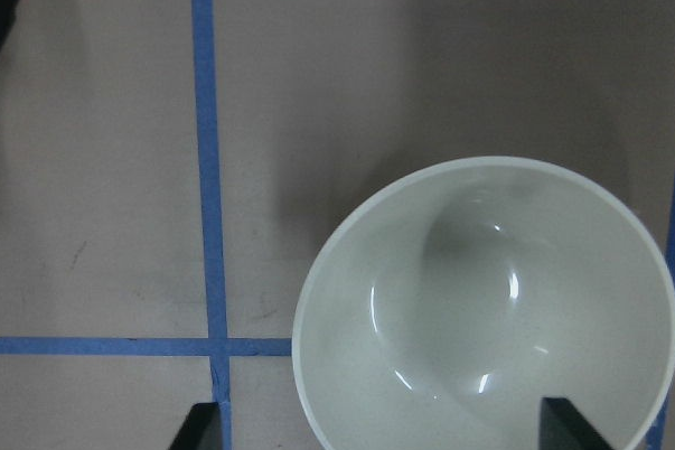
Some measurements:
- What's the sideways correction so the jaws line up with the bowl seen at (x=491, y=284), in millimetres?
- Around 67 mm right.
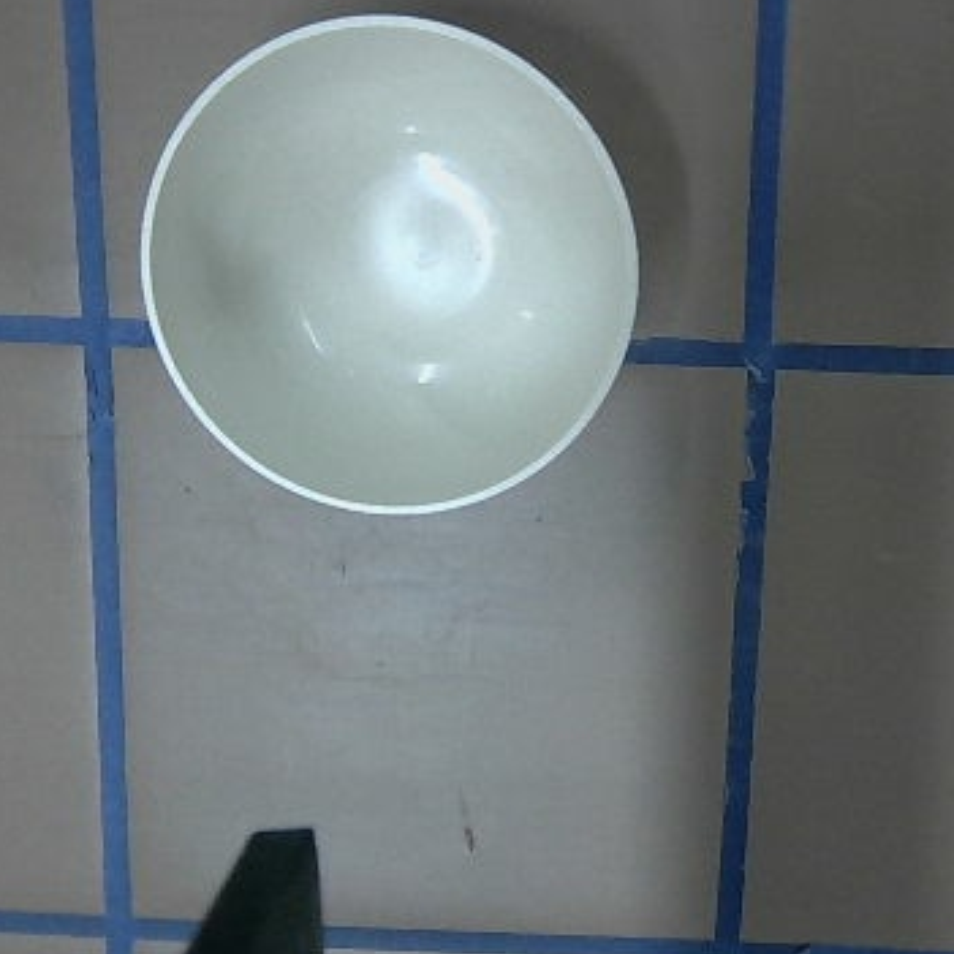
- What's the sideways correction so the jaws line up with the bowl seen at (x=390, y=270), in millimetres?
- Around 90 mm left.
